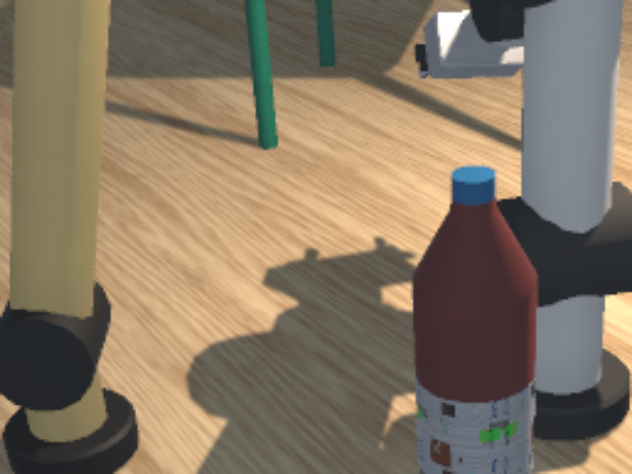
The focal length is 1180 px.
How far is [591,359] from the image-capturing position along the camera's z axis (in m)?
1.03

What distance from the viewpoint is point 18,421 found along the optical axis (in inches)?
41.98

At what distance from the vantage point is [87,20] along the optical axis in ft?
2.88

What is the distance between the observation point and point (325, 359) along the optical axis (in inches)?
46.89

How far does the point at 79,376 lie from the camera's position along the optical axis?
38.76 inches

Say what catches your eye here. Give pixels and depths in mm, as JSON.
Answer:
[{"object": "bottle", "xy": [475, 381], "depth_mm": 820}]

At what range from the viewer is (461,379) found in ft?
2.70

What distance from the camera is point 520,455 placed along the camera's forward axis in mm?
861
